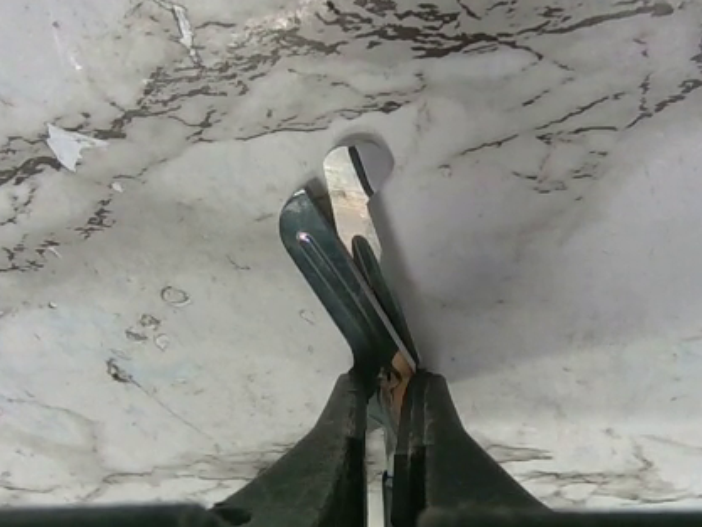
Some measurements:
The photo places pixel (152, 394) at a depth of 0.17m.
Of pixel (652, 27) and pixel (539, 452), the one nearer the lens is pixel (652, 27).
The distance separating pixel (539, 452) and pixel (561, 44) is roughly 0.11m.
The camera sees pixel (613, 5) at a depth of 0.09m.
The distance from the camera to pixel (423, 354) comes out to 0.15m.
